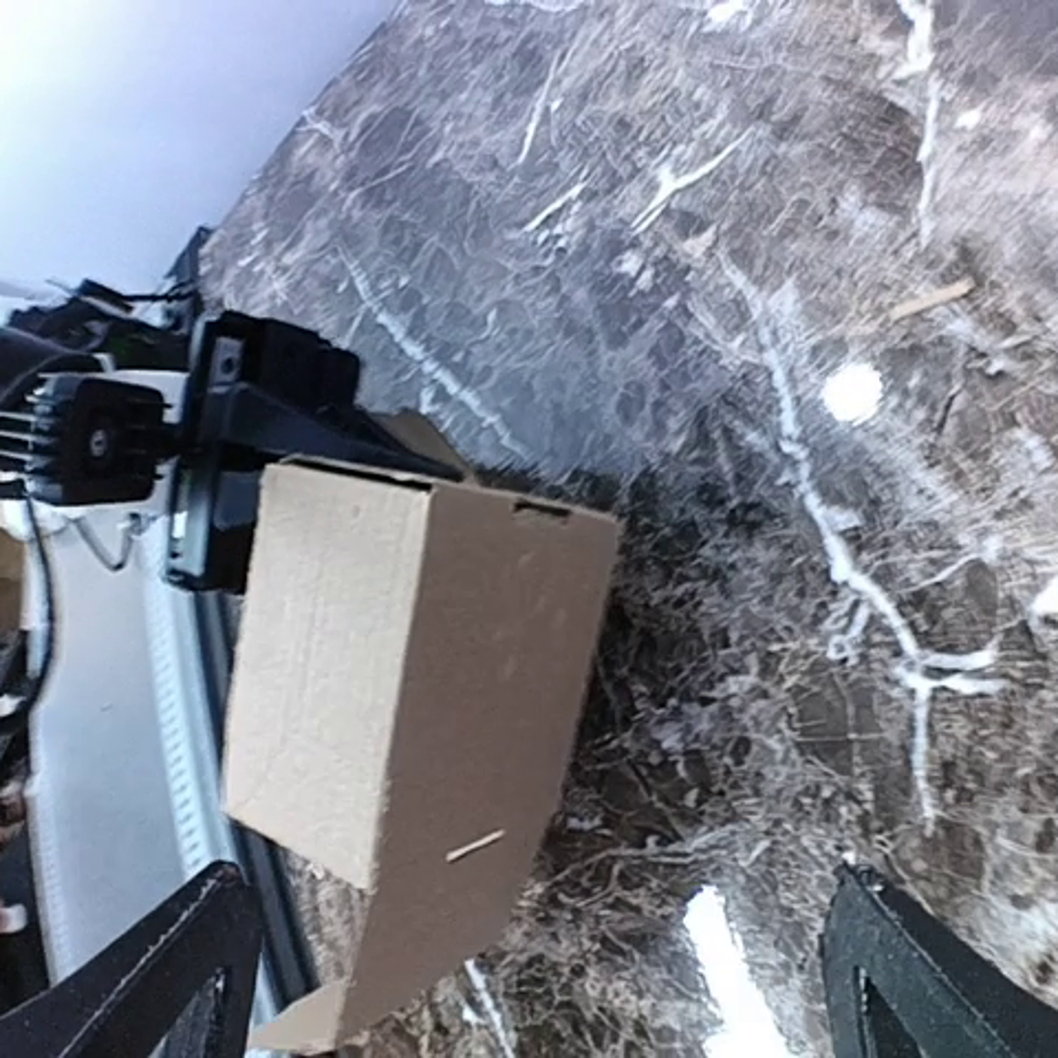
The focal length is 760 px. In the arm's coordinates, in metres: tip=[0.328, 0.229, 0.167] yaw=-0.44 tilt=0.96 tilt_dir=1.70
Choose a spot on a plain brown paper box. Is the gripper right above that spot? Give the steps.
Plain brown paper box: at (422, 616)
Where the gripper would land: (849, 818)
Error right in the image ≈ -0.066 m
Error up in the image ≈ 0.056 m
Image right, in the arm's axes = (cos(yaw), sin(yaw)) = (cos(-0.44), sin(-0.44)) = (0.905, -0.426)
Image up, in the arm's axes = (-sin(yaw), cos(yaw)) = (0.426, 0.905)
Move = error right · image right + error up · image up = -0.066 · (0.905, -0.426) + 0.056 · (0.426, 0.905) = (-0.036, 0.079) m
Target = tip + move = (0.328, 0.229) + (-0.036, 0.079) = (0.292, 0.308) m
Length of the move = √((-0.036)² + 0.079²) = 0.087 m
Lined up (within 0.02 m)? 0.087 ≥ 0.02, so no
